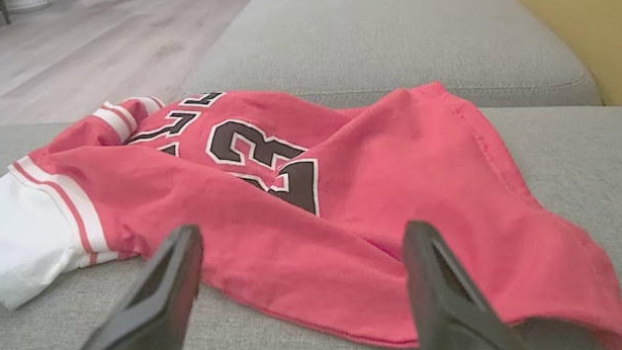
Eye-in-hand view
Prompt: How far from the surface at column 273, row 168 is the surface at column 308, row 58?
Response: About 0.370 m

Prompt: How far from the surface at column 337, row 106 is the surface at column 250, row 87?
Response: About 0.113 m

Prompt: How far from the surface at column 315, row 176 is the surface at column 40, row 62?
Response: About 2.176 m

Prompt: For this photo, is the surface at column 273, row 168 or the surface at column 40, row 62 closer to the camera?
Response: The surface at column 273, row 168

Prompt: Checking: how far is the surface at column 315, row 176 from my camera right now?
Response: About 0.299 m

Prompt: ok so the surface at column 85, row 55 and the surface at column 250, row 87, which one is further away from the camera in this shot
Response: The surface at column 85, row 55

